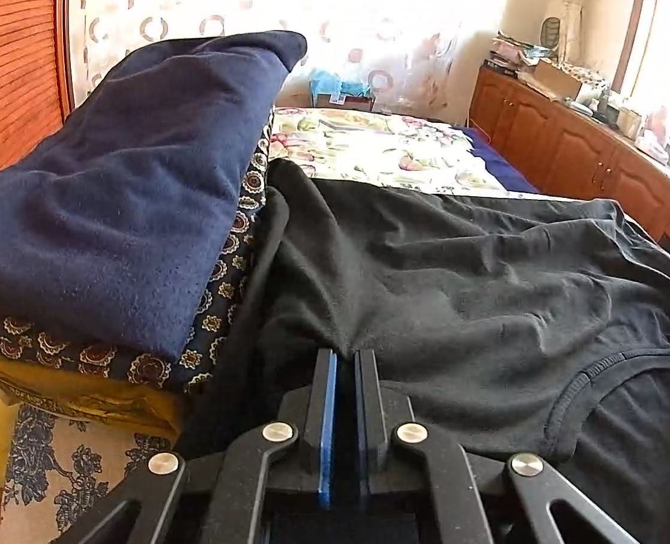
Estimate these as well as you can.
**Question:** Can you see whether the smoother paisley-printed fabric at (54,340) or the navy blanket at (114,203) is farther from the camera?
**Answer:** the navy blanket

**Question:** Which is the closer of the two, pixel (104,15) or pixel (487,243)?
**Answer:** pixel (487,243)

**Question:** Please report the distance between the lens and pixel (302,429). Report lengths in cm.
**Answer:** about 8.0 cm

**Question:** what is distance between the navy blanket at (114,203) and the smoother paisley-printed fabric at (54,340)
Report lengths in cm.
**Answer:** about 6.1 cm

